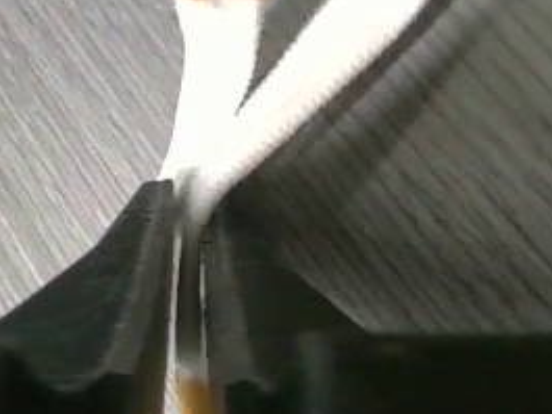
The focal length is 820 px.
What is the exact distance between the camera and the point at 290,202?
145 mm

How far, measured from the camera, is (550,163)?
0.391 feet

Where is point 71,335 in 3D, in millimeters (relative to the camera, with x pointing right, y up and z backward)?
(-20, -13, -81)

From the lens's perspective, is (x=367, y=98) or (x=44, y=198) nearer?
(x=367, y=98)

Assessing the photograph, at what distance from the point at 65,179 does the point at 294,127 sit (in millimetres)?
63

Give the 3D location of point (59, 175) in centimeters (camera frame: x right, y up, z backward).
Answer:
(-4.8, 0.7, -17.7)

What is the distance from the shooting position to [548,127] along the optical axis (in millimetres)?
118

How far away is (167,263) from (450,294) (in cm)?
4.8

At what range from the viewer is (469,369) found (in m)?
0.04

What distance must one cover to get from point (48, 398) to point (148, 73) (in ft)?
0.40

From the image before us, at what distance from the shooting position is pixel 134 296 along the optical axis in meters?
0.09

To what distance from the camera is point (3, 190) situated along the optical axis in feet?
0.62

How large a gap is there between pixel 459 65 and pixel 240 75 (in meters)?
0.04

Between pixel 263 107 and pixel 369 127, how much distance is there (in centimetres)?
1.8

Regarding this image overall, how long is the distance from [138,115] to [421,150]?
0.06m

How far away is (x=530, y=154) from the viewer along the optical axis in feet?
0.40

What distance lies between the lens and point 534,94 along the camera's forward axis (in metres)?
0.12

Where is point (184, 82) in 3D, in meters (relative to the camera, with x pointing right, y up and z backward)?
(-0.017, 0.023, -0.150)

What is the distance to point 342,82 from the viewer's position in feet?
0.43
